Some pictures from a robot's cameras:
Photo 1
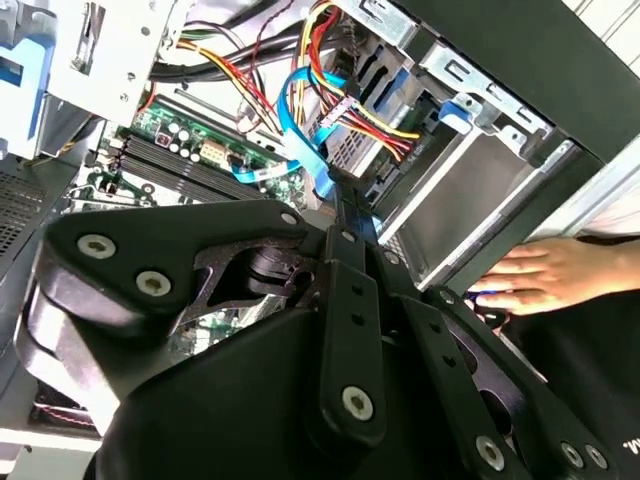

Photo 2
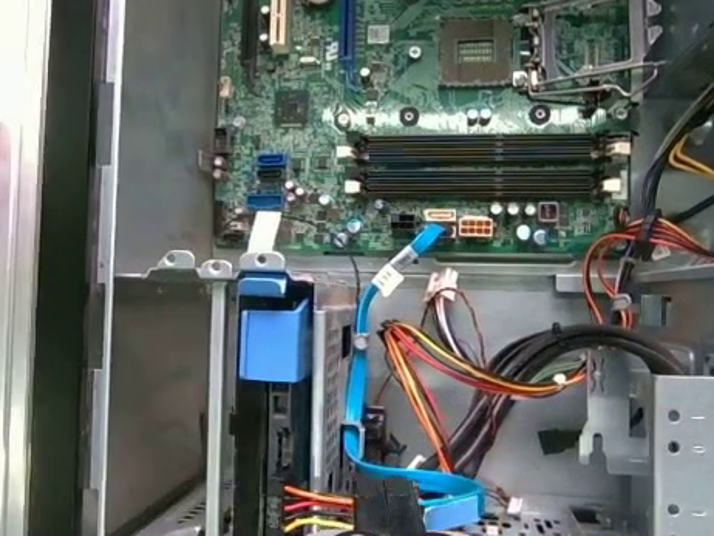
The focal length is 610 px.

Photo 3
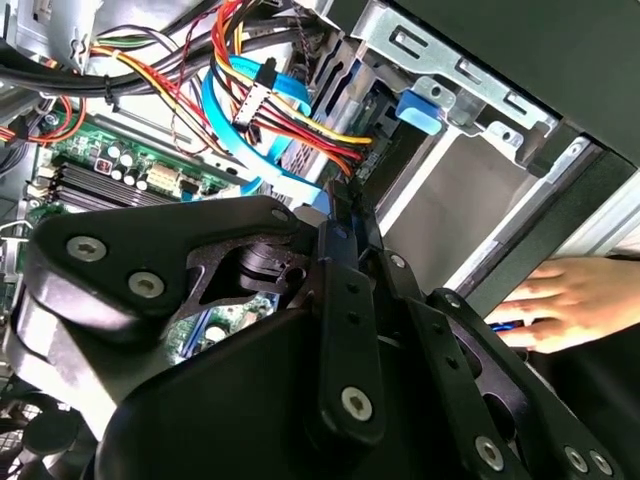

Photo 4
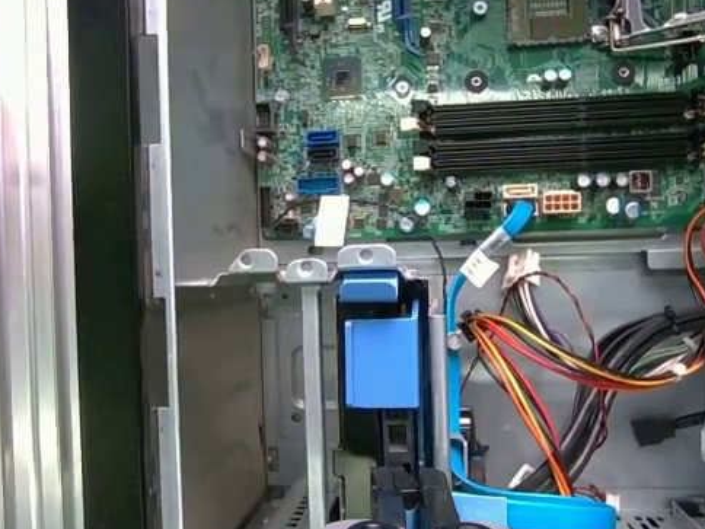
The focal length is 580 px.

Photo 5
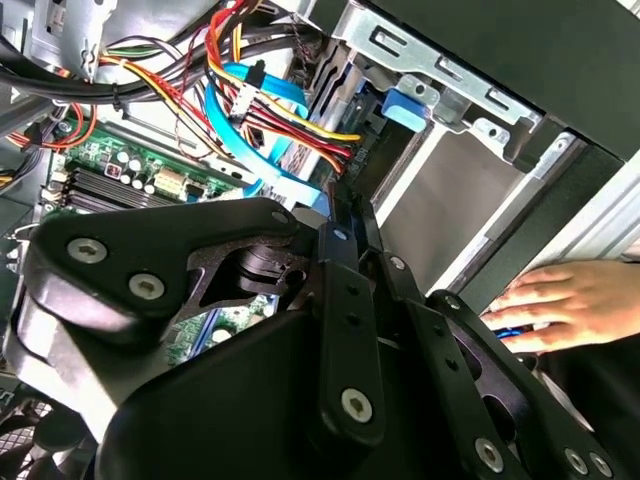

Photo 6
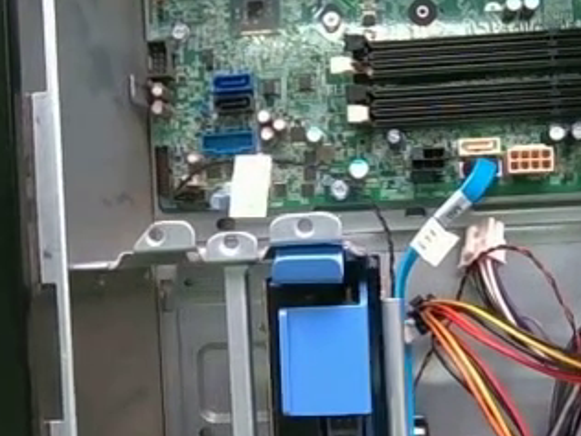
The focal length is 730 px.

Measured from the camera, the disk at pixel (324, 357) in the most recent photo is 17 centimetres away.
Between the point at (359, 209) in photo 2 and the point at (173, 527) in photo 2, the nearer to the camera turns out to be the point at (173, 527) in photo 2.
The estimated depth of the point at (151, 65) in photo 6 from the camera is 32 centimetres.
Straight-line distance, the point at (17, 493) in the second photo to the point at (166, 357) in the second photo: 19 centimetres.
